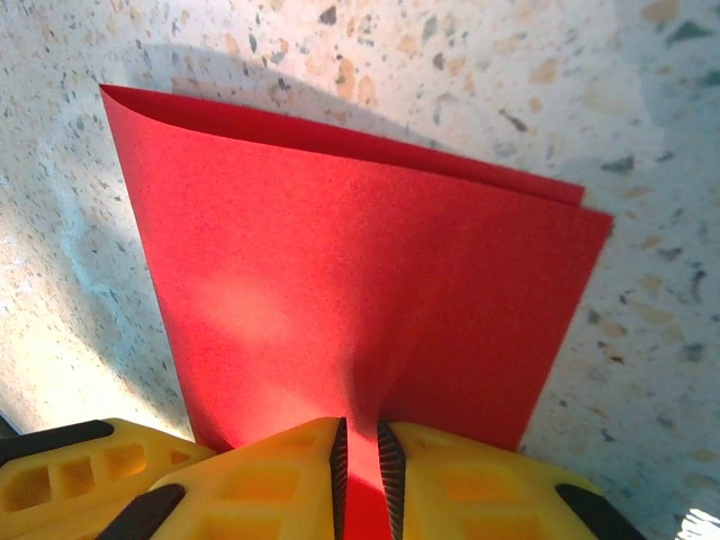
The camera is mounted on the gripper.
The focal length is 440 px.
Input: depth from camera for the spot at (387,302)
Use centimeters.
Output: 7.4 centimeters
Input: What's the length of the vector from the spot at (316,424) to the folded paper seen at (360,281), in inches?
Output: 1.2 inches
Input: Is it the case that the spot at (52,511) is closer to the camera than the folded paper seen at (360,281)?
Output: no
